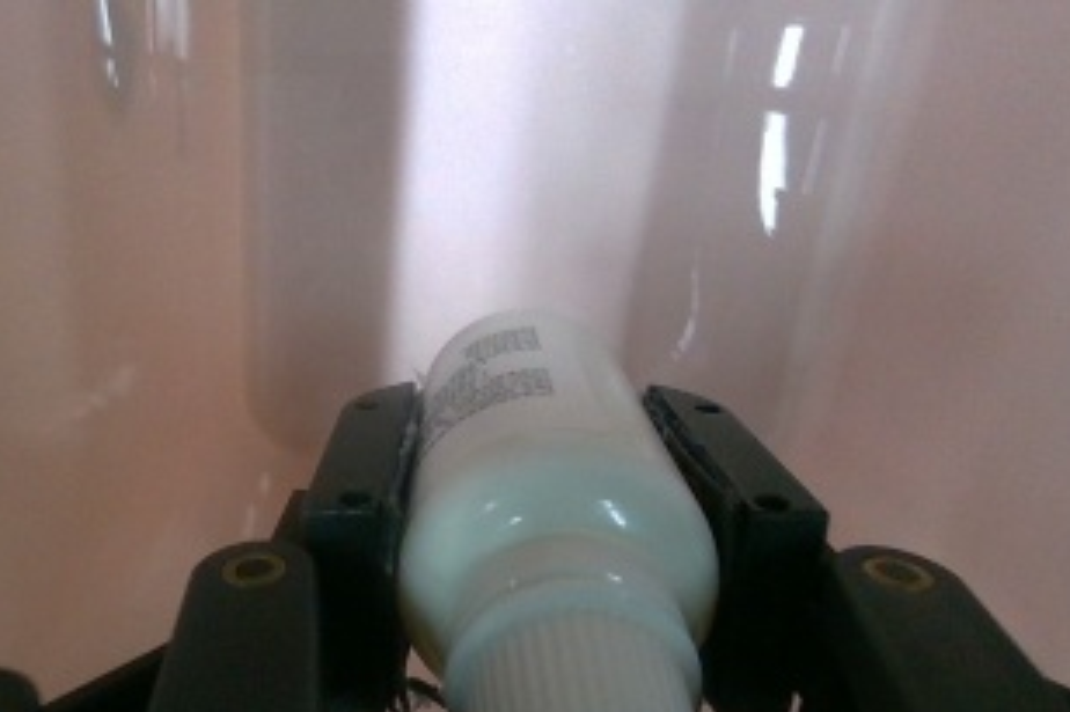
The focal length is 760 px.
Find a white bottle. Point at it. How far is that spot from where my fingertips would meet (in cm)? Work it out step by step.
Where the fingertips would meet: at (513, 460), depth ≈ 11.2 cm
White bottle: at (561, 547), depth ≈ 6.9 cm
Forward = object depth − fingertip depth = 6.9 − 11.2 = -4.3 cm
Right of the fingertips ≈ 0.1 cm
Down from the fingertips ≈ 0.5 cm
Distance = √(forward² + right² + down²) = √((-4.3)² + 0.1² + 0.5²) = 4.3 cm
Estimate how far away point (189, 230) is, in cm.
17.7
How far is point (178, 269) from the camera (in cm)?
18.0
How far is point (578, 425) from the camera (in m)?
0.078
